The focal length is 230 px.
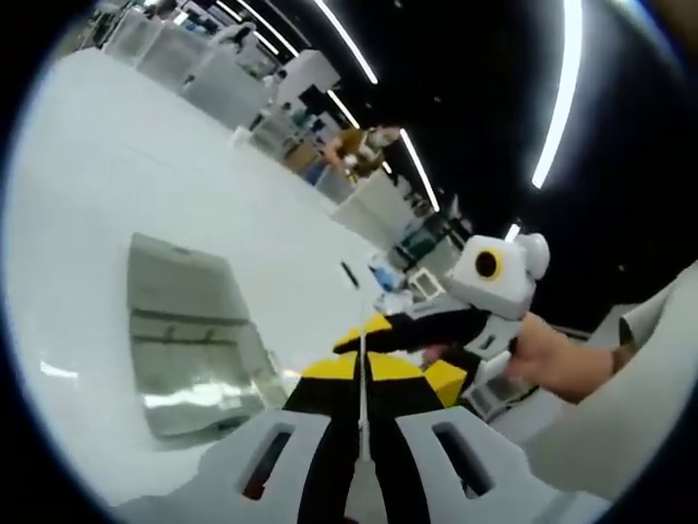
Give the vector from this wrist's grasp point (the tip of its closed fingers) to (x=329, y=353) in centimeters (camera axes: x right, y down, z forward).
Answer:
(-5.4, 14.1, 29.3)

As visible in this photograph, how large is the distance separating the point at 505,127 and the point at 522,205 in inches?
60.49

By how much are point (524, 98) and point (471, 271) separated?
2.86 metres

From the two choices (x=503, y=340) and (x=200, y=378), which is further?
(x=200, y=378)

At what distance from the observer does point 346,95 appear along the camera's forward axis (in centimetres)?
428.5

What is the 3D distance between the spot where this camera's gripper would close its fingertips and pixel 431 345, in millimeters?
91

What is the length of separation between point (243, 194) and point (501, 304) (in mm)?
631

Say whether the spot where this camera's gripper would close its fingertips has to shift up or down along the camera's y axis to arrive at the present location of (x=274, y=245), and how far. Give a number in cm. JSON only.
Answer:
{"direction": "up", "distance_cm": 7.2}

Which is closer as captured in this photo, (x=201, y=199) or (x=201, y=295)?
(x=201, y=295)

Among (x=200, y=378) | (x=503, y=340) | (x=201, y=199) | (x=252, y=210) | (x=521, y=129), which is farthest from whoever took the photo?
(x=521, y=129)

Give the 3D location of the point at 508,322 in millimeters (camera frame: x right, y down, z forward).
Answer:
(124, 57, 158)

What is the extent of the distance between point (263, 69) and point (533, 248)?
198.77 inches

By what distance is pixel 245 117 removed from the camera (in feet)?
3.22

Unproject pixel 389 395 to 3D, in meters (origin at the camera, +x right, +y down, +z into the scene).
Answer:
(0.011, 0.050, 0.070)

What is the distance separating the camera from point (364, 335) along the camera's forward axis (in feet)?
0.53

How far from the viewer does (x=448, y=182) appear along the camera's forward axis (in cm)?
483.0

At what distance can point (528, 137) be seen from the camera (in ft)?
6.79

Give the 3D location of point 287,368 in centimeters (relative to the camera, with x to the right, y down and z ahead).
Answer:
(-10.8, 17.2, 30.6)

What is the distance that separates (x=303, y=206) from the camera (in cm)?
95.9

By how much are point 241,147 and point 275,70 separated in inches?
163.47

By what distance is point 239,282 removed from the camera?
0.35 meters

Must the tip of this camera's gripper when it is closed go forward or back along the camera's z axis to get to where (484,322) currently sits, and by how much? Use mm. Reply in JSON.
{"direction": "forward", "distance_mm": 48}

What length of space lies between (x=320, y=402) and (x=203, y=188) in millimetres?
528

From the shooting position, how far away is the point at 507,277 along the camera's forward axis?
16.1 cm

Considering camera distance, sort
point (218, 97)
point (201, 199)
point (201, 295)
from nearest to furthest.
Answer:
point (201, 295) → point (201, 199) → point (218, 97)

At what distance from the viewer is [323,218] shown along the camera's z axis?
1080mm

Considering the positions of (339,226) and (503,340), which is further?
(339,226)
